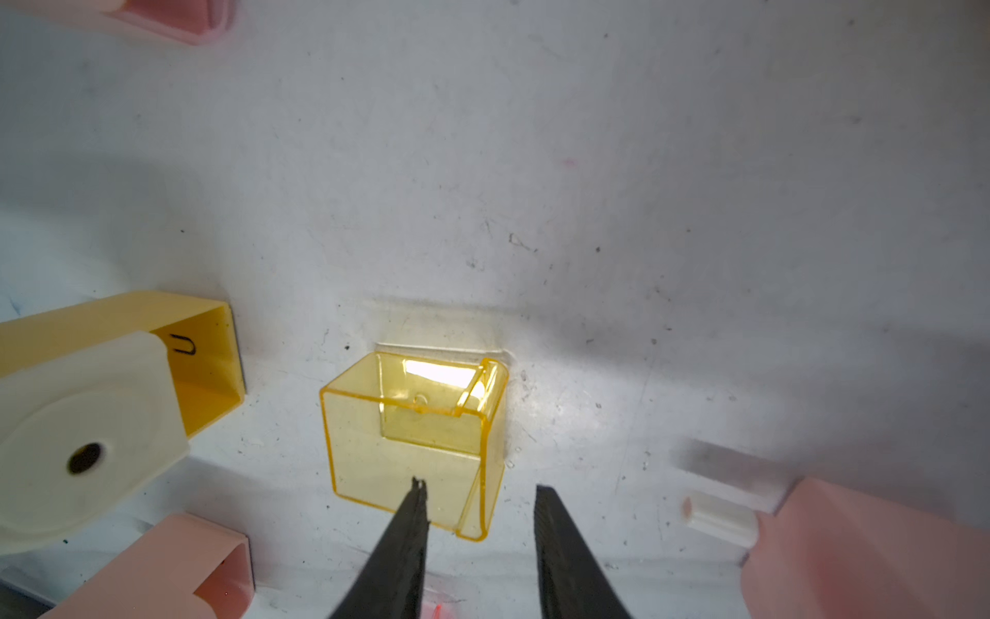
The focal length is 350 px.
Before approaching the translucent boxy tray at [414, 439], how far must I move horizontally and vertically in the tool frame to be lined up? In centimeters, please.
left 3.0cm; down 2.2cm
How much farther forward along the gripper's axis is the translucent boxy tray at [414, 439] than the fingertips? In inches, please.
~1.8in
